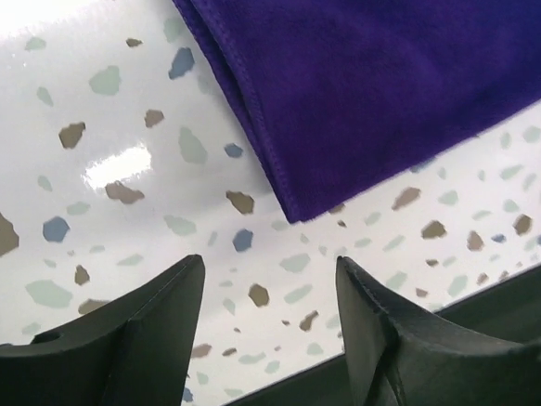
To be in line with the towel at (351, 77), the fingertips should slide 1.6 inches to the right.
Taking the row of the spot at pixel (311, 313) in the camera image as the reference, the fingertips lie above it.
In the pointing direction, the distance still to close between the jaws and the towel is 3.3 inches.
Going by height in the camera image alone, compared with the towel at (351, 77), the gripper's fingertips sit lower.
